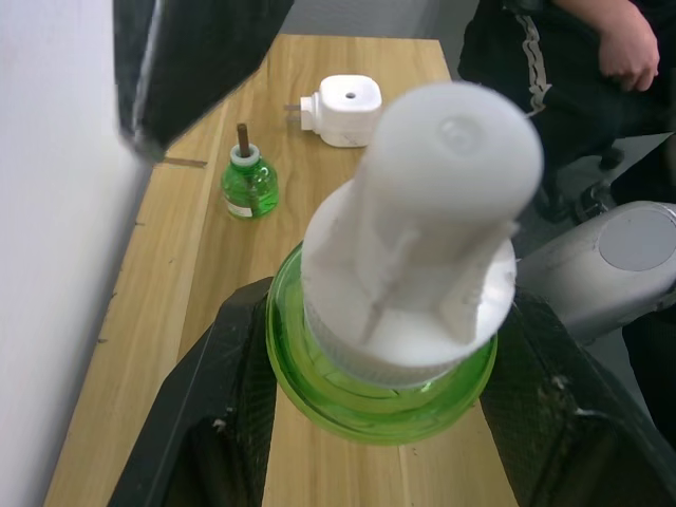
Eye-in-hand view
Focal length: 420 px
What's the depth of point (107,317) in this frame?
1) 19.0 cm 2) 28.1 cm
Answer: 2) 28.1 cm
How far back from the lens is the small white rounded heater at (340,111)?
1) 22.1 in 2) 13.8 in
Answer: 2) 13.8 in
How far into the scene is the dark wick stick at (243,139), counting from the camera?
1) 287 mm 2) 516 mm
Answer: 1) 287 mm
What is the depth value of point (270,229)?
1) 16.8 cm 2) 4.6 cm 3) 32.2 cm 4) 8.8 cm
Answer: 3) 32.2 cm
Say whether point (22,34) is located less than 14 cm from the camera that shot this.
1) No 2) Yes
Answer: 1) No
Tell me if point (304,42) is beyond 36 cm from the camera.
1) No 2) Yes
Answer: 2) Yes
